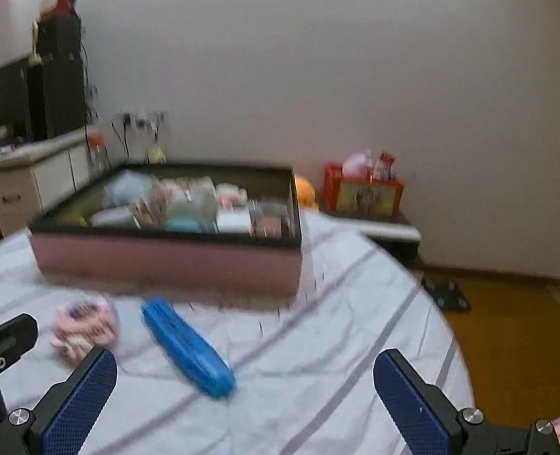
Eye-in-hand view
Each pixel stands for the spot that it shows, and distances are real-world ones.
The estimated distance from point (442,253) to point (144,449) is 180.1 centimetres.
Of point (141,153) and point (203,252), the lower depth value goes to point (203,252).
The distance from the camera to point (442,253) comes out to 160.7 centimetres.
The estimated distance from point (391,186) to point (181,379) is 121.0 centimetres.
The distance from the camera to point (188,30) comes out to 111.7 centimetres.
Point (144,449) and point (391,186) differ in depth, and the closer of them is point (144,449).
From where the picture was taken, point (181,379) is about 17.4 centimetres away.
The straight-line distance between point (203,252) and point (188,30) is 129.0 centimetres.
